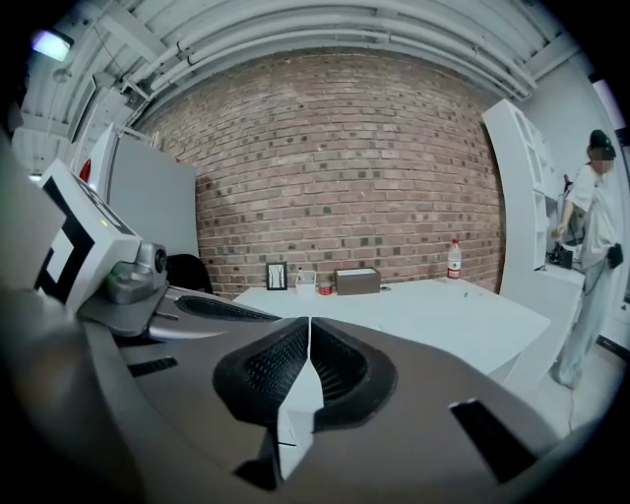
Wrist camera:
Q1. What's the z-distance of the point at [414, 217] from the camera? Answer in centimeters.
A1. 69.4

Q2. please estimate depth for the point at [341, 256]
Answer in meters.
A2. 0.751

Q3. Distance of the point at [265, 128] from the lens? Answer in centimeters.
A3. 70.1

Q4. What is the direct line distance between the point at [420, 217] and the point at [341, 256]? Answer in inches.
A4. 19.2

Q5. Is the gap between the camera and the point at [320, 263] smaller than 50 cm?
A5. Nope.

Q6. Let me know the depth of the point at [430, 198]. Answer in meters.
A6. 0.673

